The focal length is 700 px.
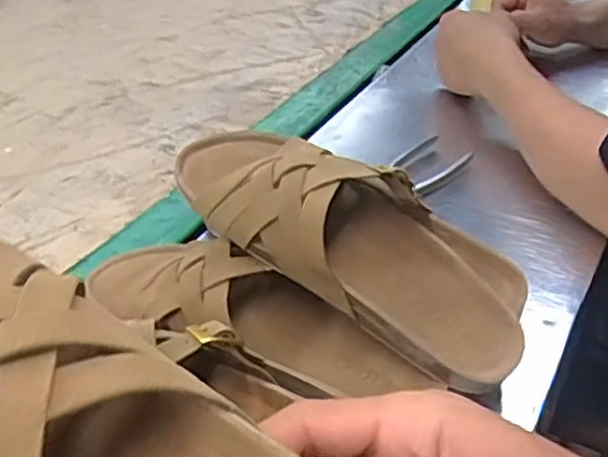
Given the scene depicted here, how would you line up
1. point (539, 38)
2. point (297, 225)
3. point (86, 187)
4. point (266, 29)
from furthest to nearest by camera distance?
1. point (266, 29)
2. point (539, 38)
3. point (86, 187)
4. point (297, 225)

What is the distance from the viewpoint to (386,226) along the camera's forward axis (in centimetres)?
49.2

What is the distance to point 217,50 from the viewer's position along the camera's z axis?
883 millimetres

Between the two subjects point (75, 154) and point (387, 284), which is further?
point (75, 154)

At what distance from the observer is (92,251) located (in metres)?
0.572

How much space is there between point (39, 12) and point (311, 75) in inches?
16.46

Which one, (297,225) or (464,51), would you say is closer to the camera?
(297,225)

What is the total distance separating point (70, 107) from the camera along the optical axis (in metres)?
0.761

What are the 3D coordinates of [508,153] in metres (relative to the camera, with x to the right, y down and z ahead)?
(0.201, -0.074, 0.685)

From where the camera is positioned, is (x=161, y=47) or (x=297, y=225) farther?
(x=161, y=47)

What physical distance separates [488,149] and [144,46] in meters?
0.450

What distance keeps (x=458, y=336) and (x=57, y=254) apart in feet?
1.065

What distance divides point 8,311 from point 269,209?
9.69 inches

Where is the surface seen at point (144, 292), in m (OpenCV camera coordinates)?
(-0.111, 0.044, 0.486)

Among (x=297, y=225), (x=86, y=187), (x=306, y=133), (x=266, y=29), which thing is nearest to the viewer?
(x=297, y=225)

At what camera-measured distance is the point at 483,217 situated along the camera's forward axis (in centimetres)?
61.0

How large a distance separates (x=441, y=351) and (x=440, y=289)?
0.151 feet

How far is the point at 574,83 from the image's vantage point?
78.5cm

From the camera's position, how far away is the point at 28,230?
58.8cm

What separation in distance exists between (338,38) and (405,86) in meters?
0.145

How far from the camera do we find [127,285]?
0.504 meters

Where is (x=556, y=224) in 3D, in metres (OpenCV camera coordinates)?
(0.221, -0.003, 0.606)

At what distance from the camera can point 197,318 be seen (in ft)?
1.497
